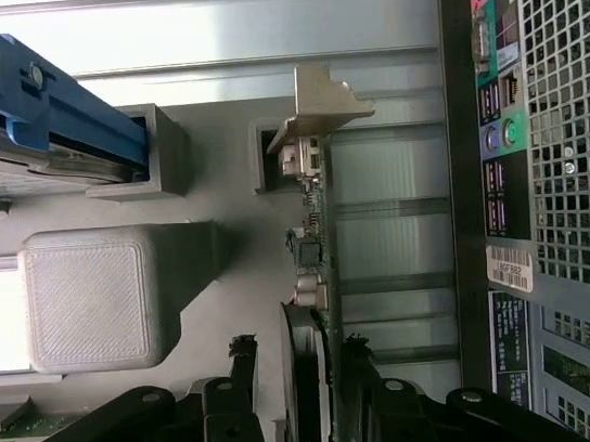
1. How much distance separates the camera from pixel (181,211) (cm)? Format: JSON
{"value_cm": 22.1}
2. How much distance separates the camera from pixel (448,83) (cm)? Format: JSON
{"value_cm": 20.9}
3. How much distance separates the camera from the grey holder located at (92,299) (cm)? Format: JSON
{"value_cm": 8.0}
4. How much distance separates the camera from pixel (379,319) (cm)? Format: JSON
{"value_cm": 22.9}
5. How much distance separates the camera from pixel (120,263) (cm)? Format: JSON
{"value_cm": 8.0}
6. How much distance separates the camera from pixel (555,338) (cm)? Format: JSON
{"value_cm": 19.4}
